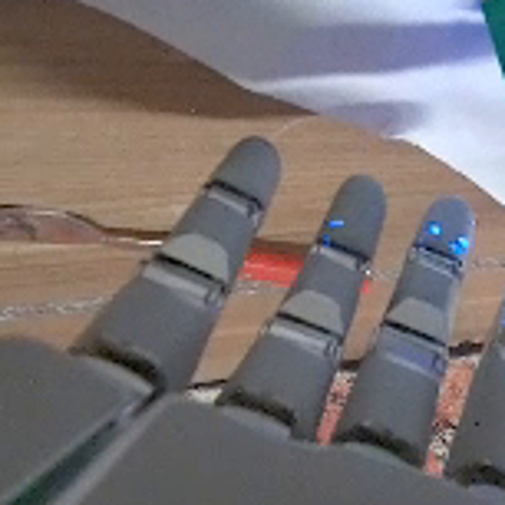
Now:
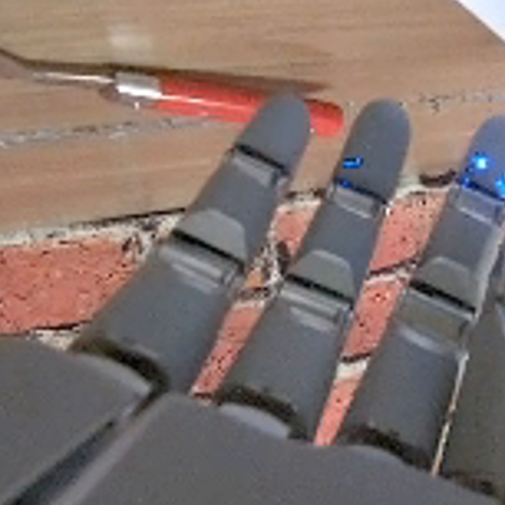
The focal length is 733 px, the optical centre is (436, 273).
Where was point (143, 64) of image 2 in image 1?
hidden
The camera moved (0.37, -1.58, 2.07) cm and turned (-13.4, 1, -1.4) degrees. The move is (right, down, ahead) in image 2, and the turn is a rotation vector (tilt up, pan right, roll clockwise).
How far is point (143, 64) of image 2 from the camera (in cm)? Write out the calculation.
Same point in image 1: hidden, so can't triangulate
Depth by eye ≈ 23.4 cm
